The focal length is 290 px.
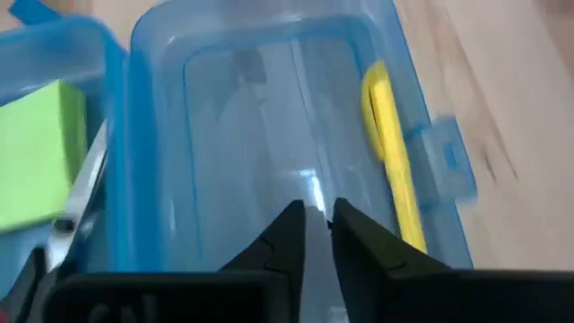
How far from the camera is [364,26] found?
0.537 feet

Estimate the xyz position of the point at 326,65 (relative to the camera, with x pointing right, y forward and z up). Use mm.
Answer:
(22, 162, 55)

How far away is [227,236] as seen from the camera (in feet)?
0.50

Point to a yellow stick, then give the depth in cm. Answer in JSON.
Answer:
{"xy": [387, 144], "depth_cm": 13.2}

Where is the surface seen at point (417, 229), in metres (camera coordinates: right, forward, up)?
(0.056, 0.124, -0.029)

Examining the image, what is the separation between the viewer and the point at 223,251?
5.90 inches

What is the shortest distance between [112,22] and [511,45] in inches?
10.07

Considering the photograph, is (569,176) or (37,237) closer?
(569,176)

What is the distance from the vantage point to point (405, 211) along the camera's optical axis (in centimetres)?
12.6

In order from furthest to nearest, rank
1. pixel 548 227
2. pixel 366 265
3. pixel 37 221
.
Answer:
pixel 37 221, pixel 548 227, pixel 366 265

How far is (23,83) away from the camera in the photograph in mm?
178

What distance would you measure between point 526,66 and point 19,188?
11.55 inches

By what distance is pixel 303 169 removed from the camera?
0.498ft

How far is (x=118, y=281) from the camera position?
0.111 ft

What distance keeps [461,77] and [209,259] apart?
0.17 m

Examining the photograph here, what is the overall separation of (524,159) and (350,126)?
9.1cm

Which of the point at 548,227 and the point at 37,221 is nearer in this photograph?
the point at 548,227

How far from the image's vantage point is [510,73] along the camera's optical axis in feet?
0.52
